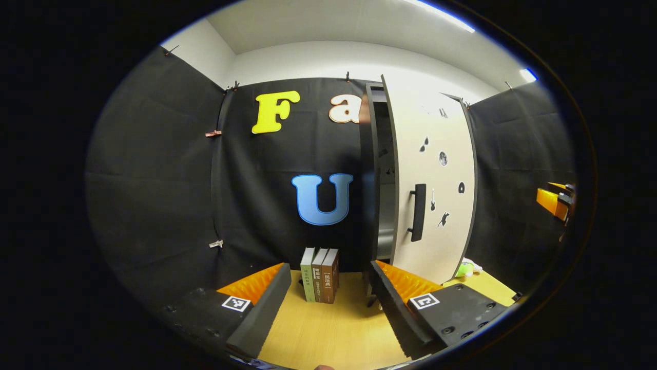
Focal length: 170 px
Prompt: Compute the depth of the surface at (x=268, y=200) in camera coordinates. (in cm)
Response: 86.9

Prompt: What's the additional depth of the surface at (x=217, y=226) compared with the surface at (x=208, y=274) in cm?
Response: 18.2

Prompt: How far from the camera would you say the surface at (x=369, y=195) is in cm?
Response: 54.2

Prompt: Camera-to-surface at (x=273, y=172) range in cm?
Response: 87.2

